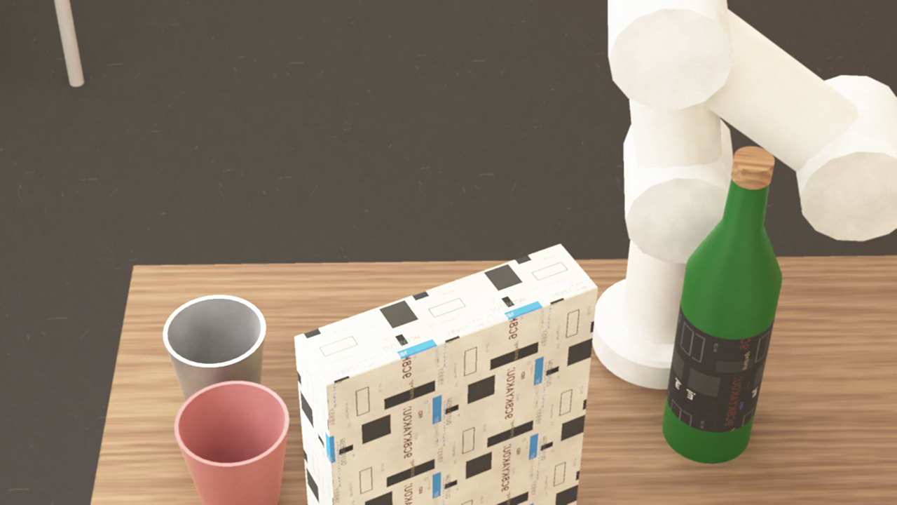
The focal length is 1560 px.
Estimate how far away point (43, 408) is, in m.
2.460
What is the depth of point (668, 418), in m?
1.332
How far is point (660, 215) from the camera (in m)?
1.267
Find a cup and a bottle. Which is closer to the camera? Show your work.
Cup: at (215, 342), depth ≈ 135.9 cm
Bottle: at (724, 322), depth ≈ 121.8 cm
Compare the depths: 121.8 < 135.9
Answer: bottle
